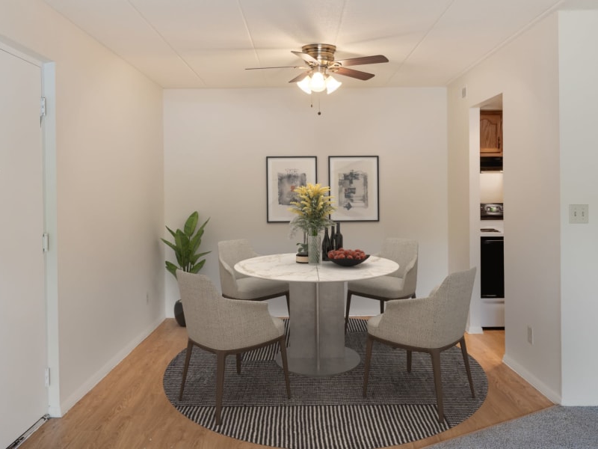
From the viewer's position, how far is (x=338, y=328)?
11.4 ft

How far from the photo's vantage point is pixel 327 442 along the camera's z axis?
241cm

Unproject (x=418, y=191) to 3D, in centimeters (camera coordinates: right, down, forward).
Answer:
(133, -37, 485)

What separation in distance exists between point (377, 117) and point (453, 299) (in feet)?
9.02

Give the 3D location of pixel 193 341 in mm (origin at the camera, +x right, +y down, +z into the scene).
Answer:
(-675, 747, 2816)

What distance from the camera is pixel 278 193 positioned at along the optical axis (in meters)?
4.86

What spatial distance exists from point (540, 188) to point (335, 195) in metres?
2.26

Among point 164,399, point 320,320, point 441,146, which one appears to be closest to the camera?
point 164,399

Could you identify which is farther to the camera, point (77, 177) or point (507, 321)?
point (507, 321)

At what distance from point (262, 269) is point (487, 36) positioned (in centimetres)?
238

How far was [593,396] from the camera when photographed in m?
2.78

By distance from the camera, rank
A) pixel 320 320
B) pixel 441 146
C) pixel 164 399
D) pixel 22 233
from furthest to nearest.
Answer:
pixel 441 146, pixel 320 320, pixel 164 399, pixel 22 233

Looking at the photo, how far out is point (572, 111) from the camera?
2.73 meters

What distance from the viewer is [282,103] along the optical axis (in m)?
4.83

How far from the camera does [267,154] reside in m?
4.86

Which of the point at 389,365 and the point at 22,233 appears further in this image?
the point at 389,365

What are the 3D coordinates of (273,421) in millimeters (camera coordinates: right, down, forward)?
(-154, 1183, 2643)

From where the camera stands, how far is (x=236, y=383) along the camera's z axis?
10.5 ft

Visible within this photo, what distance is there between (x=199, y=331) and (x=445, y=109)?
11.9 feet

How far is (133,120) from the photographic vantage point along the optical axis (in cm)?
397

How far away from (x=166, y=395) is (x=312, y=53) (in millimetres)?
2706

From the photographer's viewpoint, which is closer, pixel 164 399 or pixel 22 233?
pixel 22 233

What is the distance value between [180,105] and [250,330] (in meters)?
3.05
